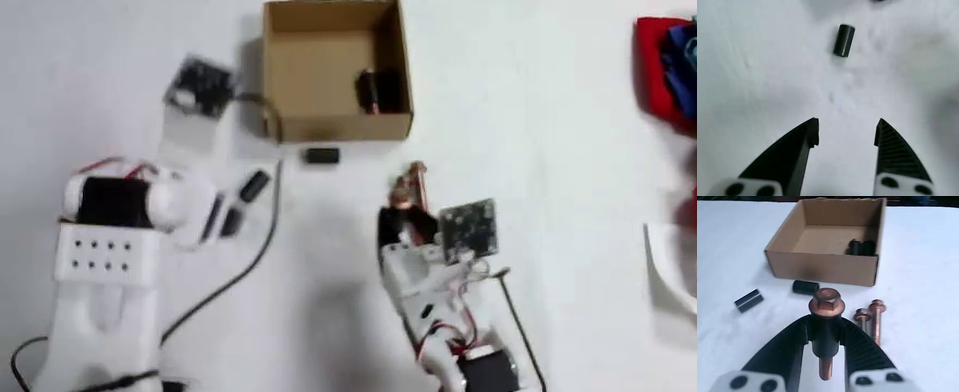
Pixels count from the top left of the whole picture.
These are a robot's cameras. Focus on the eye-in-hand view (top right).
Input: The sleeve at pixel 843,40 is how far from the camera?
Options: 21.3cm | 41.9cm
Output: 21.3cm
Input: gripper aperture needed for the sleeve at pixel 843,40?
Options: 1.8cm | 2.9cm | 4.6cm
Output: 1.8cm
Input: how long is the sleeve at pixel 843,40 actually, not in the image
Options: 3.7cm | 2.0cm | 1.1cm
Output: 3.7cm
